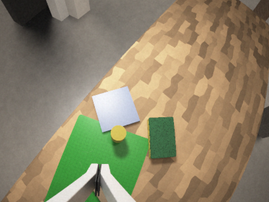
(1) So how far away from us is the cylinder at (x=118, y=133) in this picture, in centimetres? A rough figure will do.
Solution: 38 cm
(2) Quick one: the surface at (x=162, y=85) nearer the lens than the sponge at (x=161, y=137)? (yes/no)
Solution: No
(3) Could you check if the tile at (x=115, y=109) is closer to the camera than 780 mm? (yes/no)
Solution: Yes
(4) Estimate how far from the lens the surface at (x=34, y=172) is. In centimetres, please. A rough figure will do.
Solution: 37 cm
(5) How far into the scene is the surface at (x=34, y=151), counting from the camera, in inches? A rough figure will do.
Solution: 40 in
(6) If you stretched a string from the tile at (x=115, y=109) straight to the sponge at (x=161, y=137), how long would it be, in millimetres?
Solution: 151 mm
